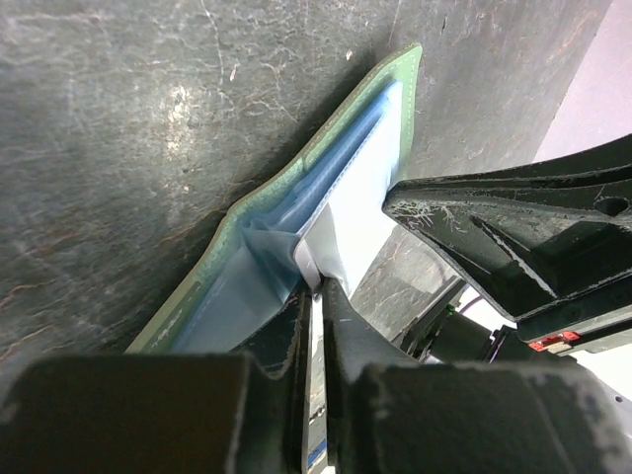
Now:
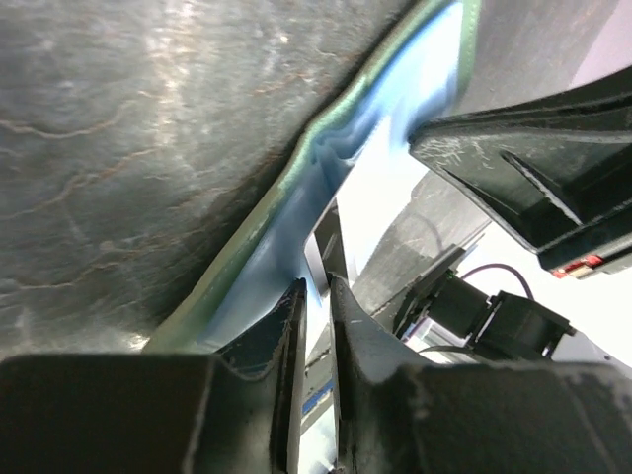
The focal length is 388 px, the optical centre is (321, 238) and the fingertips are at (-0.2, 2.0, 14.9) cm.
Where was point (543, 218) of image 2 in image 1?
[521, 286]
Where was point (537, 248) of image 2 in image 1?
[514, 317]
